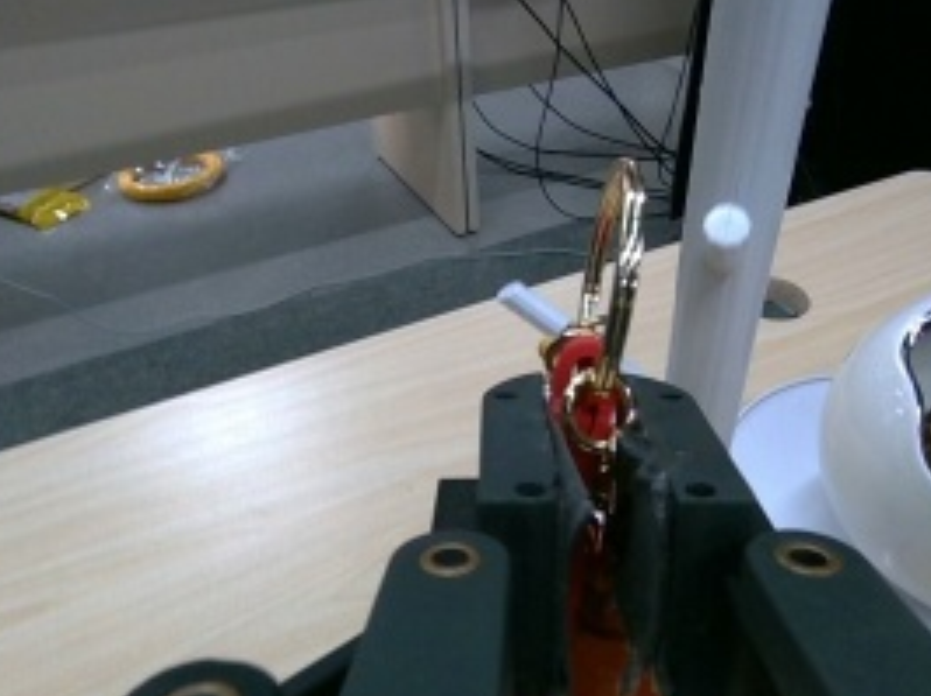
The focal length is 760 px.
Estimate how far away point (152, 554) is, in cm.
33.4
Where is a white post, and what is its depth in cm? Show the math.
Pixel: (726, 243)
Edge pixels: (691, 184), (780, 204)
Apparent size = √((780 − 691)² + (204 − 184)²) = 91 px
Physical size ≈ 1.9 cm
Distance from the camera = focal length × physical size / apparent size = 760 × 1.9 / 91 = 15.9 cm
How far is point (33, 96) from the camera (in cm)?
127.4
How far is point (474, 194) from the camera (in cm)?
187.5
